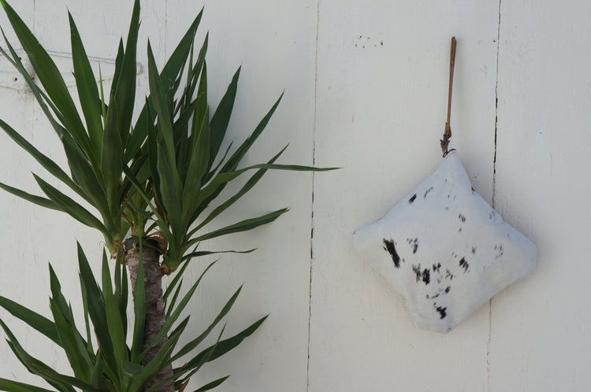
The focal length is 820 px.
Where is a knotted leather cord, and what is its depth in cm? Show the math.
Position in the image: (449, 101)
Edge pixels: (444, 155), (454, 37)
Size in the image = √((454 - 444)² + (155 - 37)²) = 118 px
True size ≈ 18.9 cm
Depth = focal length × true size / size in the image = 820 × 18.9 / 118 = 131.3 cm
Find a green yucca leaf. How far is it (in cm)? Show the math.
Position in the image: (162, 120)
Edge pixels: (148, 42), (178, 193)
Size in the image = √((178 - 148)² + (193 - 42)²) = 154 px
True size ≈ 22.7 cm
Depth = focal length × true size / size in the image = 820 × 22.7 / 154 = 120.9 cm
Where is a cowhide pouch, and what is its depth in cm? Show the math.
Position in the image: (444, 248)
Edge pixels: (366, 224), (522, 276)
Size in the image = √((522 - 366)² + (276 - 224)²) = 164 px
True size ≈ 25.1 cm
Depth = focal length × true size / size in the image = 820 × 25.1 / 164 = 125.5 cm
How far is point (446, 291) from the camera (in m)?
1.264
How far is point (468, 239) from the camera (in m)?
1.245
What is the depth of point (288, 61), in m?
1.443
